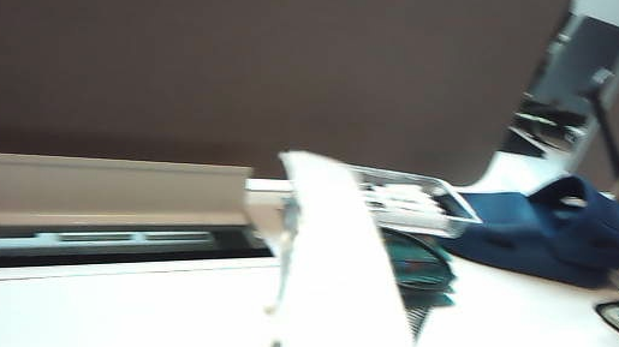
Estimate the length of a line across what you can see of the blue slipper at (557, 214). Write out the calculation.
Physical size ≈ 13.8 cm
Opposite edges: (543, 277), (566, 176)
Apparent size = √((566 − 543)² + (277 − 176)²) = 104 px
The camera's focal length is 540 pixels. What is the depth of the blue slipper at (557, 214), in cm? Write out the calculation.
Depth = focal length × physical size ÷ apparent size = 540 × 13.8 ÷ 104 = 71.7 cm
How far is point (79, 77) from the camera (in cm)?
51.4
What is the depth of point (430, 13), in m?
0.645
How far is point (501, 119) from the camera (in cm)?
80.4
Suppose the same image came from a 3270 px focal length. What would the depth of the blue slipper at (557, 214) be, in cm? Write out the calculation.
Depth = focal length × physical size ÷ apparent size = 3270 × 13.8 ÷ 104 = 433.9 cm
